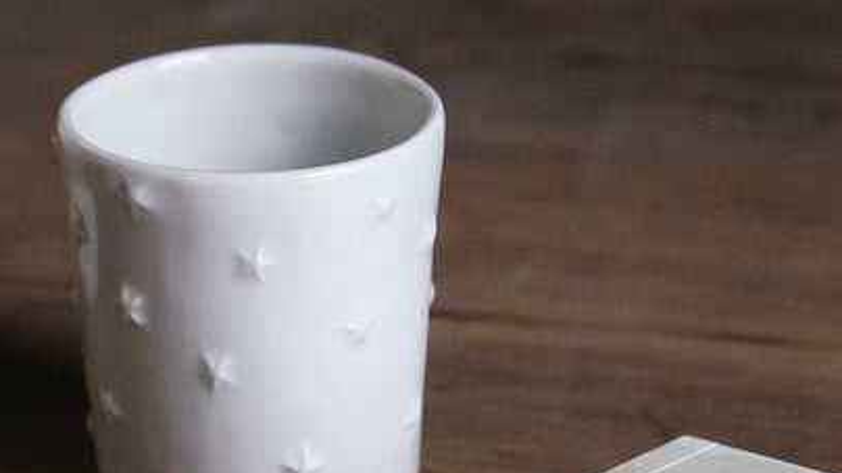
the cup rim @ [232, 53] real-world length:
0.075 metres
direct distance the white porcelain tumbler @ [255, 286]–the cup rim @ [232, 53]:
0.078 metres
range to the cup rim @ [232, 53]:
0.699 metres
